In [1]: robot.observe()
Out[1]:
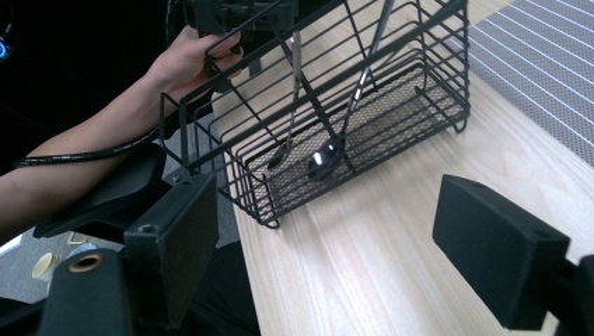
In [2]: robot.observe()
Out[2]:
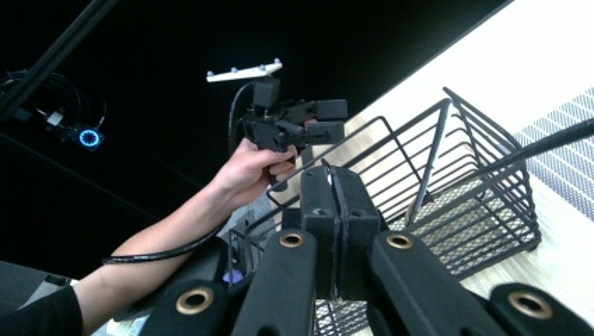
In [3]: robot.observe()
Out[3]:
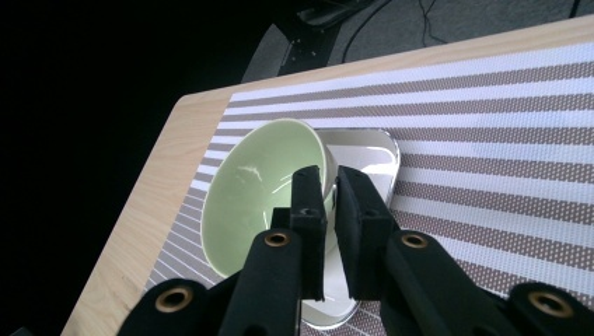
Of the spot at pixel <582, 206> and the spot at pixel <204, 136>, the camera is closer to the spot at pixel <582, 206>.
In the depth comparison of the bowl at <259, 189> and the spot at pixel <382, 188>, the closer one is the spot at pixel <382, 188>.
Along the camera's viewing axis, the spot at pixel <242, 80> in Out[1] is 0.462 m out.
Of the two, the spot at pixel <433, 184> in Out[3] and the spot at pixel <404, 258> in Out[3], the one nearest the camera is the spot at pixel <404, 258> in Out[3].
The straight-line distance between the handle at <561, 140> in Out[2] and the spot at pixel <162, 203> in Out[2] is 1.267 m.
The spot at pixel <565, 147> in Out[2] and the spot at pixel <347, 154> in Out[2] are 0.240 m apart.
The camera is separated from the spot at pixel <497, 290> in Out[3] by 0.165 m.
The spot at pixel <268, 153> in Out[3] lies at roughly 0.259 m from the camera.
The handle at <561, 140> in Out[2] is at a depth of 0.144 m.
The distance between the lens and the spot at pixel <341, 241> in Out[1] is 0.266 m.
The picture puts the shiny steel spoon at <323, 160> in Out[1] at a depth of 0.274 m.
